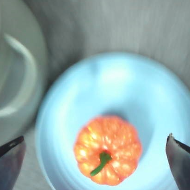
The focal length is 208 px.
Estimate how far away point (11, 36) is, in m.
0.18
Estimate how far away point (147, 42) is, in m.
0.29
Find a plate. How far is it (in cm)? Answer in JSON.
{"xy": [129, 83], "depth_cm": 28.3}
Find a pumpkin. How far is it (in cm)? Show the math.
Pixel: (106, 148)
Opposite edges: (79, 131), (136, 168)
Span in pixels = √((136 - 79)² + (168 - 131)²) = 68 px
Real span ≈ 7.3 cm
Depth = focal length · real span / span in pixels = 208 · 7.3 / 68 = 22.3 cm
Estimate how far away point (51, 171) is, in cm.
26.7
